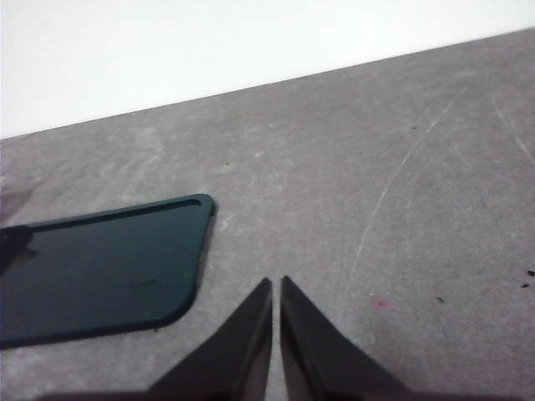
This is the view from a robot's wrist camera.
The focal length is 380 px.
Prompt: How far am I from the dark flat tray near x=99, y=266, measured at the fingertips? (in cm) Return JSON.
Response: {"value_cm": 27}

